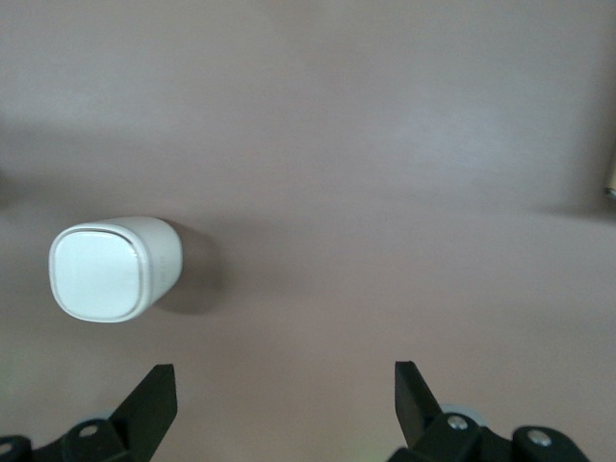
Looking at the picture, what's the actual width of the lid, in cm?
~12.0cm
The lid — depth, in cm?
~46.7cm
